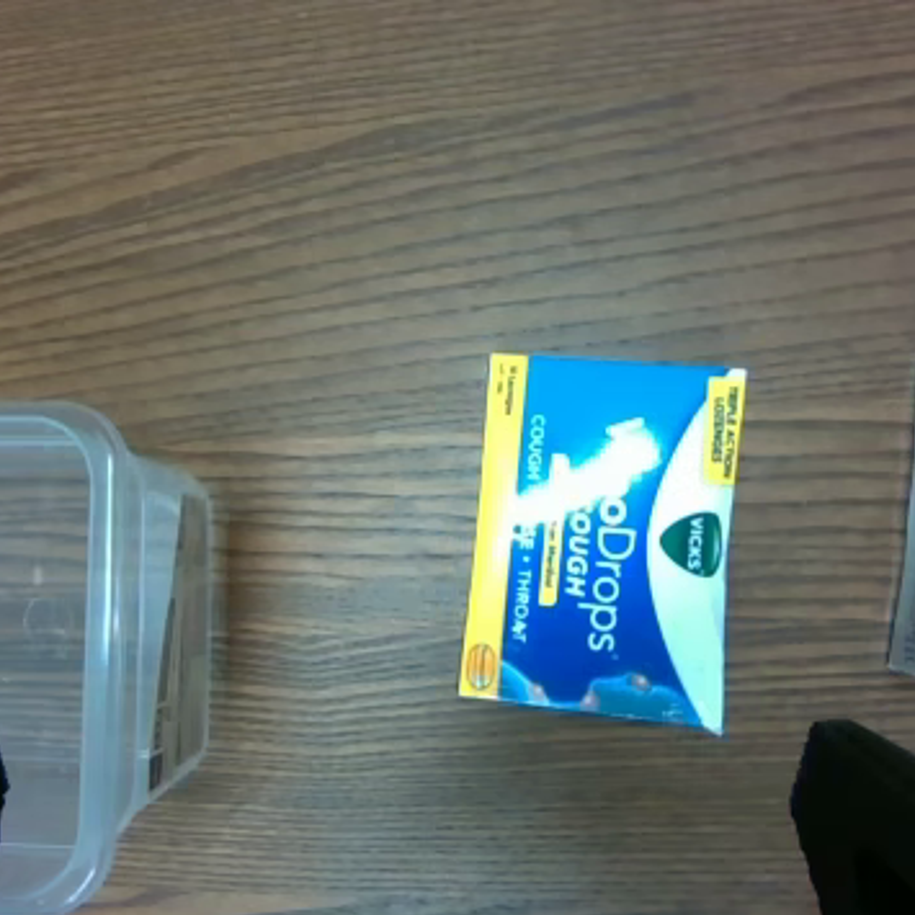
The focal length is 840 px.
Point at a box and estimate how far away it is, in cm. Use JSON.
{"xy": [609, 462], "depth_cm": 26.5}
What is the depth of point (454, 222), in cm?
31.5
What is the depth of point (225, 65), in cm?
33.9
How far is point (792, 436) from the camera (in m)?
0.28
